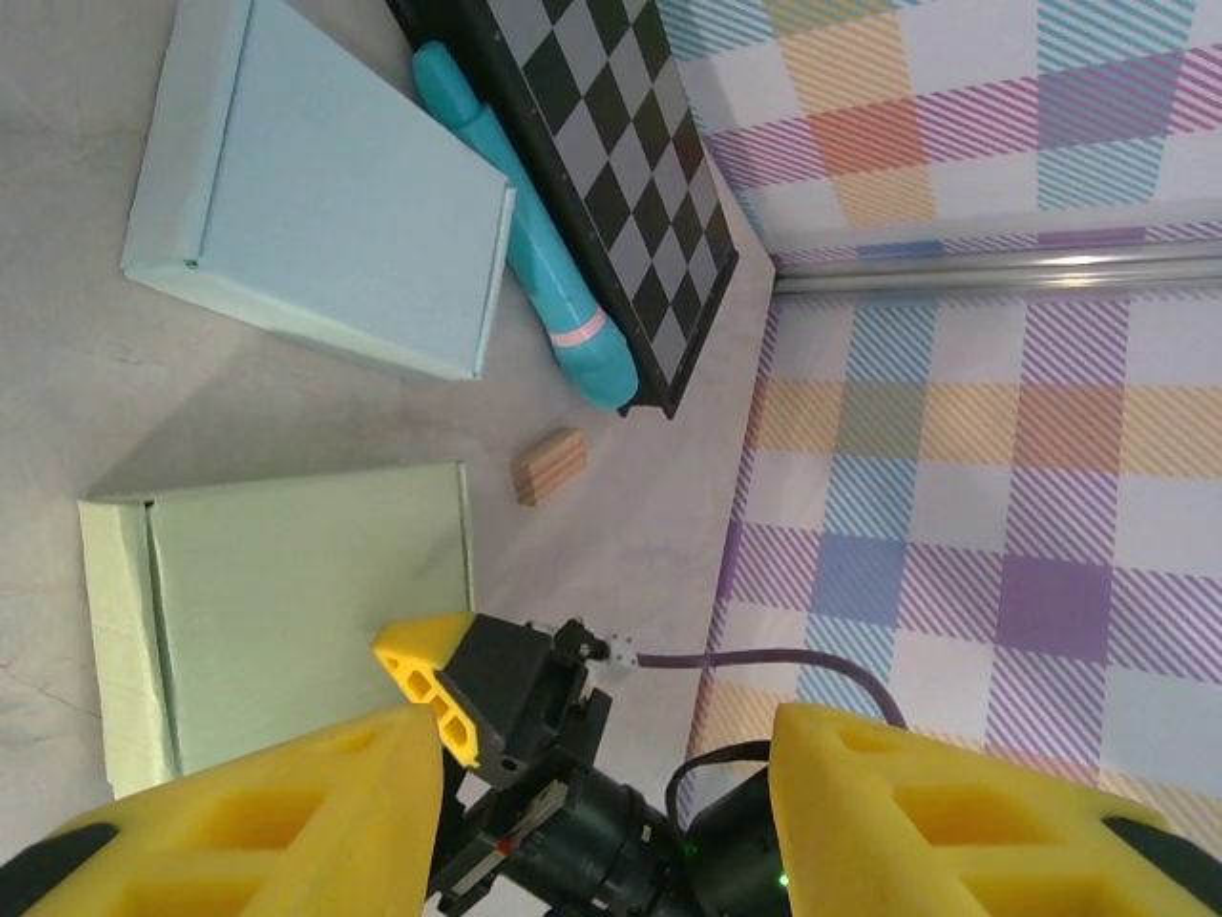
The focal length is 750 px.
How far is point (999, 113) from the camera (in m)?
0.600
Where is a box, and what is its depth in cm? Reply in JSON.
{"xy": [243, 600], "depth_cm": 26.6}
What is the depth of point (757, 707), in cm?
78.1
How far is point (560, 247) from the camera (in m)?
0.426
